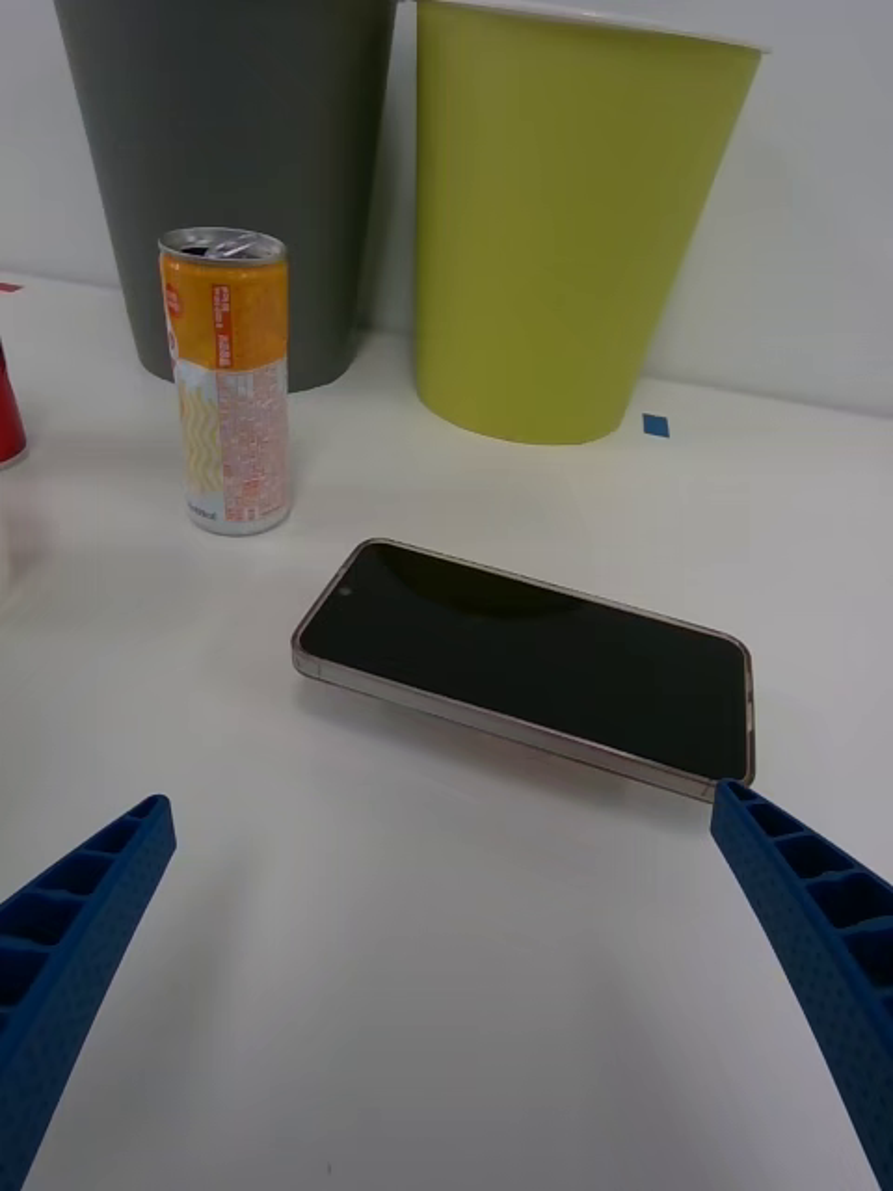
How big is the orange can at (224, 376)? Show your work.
Physical size ≈ 13.7 cm
Opposite edges: (223, 229), (226, 532)
Size in the image = sqrt((226 - 223)^2 + (532 - 229)^2) = 303 px
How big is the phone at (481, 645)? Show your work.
Physical size ≈ 16.2 cm
Opposite edges: (321, 596), (753, 729)
Size in the image = sqrt((753 - 321)^2 + (729 - 596)^2) = 452 px
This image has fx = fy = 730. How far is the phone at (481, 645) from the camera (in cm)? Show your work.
Depth = focal length * physical size / size in the image = 730 * 16.2 / 452 = 26.2 cm
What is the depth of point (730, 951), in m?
0.23
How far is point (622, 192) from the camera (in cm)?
39.3
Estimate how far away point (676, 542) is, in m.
0.42
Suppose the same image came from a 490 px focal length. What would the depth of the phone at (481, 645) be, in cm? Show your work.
Depth = focal length * physical size / size in the image = 490 * 16.2 / 452 = 17.6 cm
